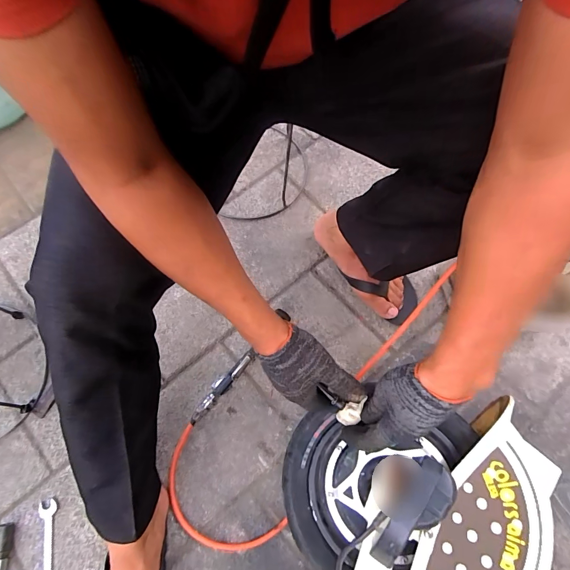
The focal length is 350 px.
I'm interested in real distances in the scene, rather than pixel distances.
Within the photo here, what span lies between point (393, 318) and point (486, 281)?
15.75 inches

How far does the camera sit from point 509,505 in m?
0.408

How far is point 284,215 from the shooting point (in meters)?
0.816

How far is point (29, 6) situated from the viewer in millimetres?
193

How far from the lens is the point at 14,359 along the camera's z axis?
652 mm

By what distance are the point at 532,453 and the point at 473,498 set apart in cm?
10.8

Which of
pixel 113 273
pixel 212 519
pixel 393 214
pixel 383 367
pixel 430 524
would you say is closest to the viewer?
pixel 113 273

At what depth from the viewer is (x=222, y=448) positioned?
61.0 cm

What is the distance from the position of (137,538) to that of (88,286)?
0.379 metres

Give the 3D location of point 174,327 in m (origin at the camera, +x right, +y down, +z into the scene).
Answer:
(-0.231, 0.092, 0.708)

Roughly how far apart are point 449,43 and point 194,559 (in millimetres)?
783

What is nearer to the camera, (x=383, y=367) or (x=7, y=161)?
(x=383, y=367)

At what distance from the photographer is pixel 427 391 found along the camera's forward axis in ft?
1.258

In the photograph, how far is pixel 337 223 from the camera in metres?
0.687

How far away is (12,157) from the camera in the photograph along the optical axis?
0.832 meters

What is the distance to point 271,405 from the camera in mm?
652

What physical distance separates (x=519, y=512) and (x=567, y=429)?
38.2cm

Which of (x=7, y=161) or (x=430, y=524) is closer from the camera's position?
(x=430, y=524)

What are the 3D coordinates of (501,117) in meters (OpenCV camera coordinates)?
(0.164, -0.125, 0.290)

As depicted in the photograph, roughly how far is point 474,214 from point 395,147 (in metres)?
0.148

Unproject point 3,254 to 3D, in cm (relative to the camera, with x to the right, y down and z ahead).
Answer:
(-58.4, -6.0, 70.1)

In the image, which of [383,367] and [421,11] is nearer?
[421,11]

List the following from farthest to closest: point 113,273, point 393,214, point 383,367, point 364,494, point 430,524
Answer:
1. point 383,367
2. point 393,214
3. point 364,494
4. point 430,524
5. point 113,273
